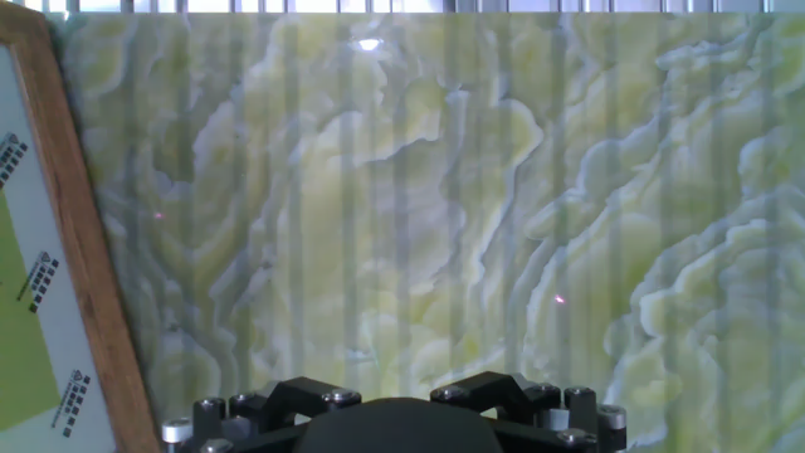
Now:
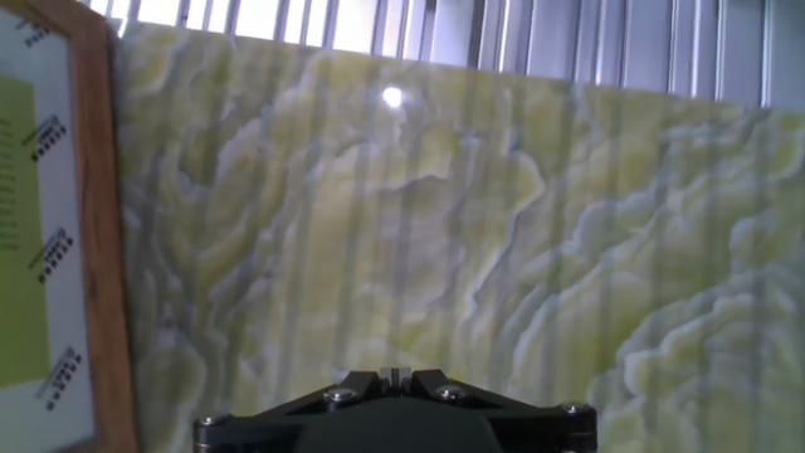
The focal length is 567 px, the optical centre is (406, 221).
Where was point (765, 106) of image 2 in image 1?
[768, 12]
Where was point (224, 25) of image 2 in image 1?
[174, 3]
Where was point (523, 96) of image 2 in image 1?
[509, 37]
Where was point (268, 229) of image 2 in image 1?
[259, 219]
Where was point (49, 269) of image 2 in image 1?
[39, 297]
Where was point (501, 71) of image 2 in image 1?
[481, 11]
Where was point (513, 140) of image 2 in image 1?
[503, 88]
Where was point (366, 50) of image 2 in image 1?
[332, 9]
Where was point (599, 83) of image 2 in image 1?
[588, 10]
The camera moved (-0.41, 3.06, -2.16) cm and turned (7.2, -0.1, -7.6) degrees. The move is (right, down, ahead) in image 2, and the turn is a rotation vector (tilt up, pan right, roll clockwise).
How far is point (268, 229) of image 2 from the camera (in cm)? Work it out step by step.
Same point in image 1: (259, 219)
Lens distortion: small
Without the rotation = (259, 219) rotated by (-7.2, 0.1, 7.6) degrees = (256, 271)
Parallax in y = 271 - 229 = 42 px
Pixels from centre = 271 - 221 = 50 px
Depth = (focal length × move down - pixels from centre × move ahead) / parallax = (567 × 3.06 - 50 × (-2.16)) / 42 = (1735.02 - (-108)) / 42 = 1843.02 / 42 = 43.9 cm
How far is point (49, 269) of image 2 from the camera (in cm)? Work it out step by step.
Same point in image 1: (39, 297)
Lens distortion: small
Without the rotation = (39, 297) rotated by (-7.2, 0.1, 7.6) degrees = (21, 320)
Parallax in y = 320 - 269 = 51 px
Pixels from centre = 320 - 221 = 99 px
Depth = (focal length × move down - pixels from centre × move ahead) / parallax = (567 × 3.06 - 99 × (-2.16)) / 51 = (1735.02 - (-213.84)) / 51 = 1948.86 / 51 = 38.2 cm
